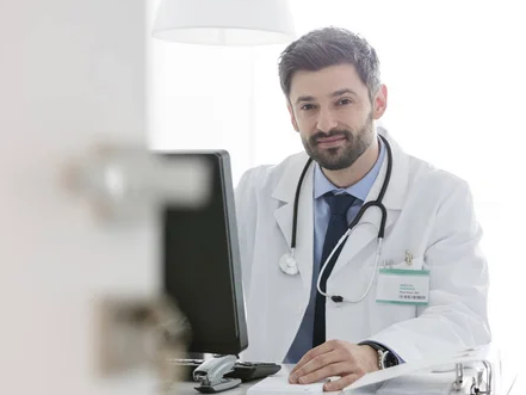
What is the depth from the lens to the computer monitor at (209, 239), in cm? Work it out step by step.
Opposite edges: (189, 151), (210, 353)
Physical size across the line of sight ~ 30.3 cm
Apparent size = sqrt((210 - 189)**2 + (353 - 151)**2) = 203 px
Focal length ~ 2000 px
Distance from the camera = focal length * physical size / apparent size = 2000 * 30.3 / 203 = 298.5 cm
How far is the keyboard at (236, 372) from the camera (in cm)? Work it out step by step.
Opposite edges: (182, 369), (278, 371)
Physical size across the line of sight ~ 15.1 cm
Apparent size = sqrt((278 - 182)**2 + (371 - 369)**2) = 96 px
Distance from the camera = focal length * physical size / apparent size = 2000 * 15.1 / 96 = 314.6 cm
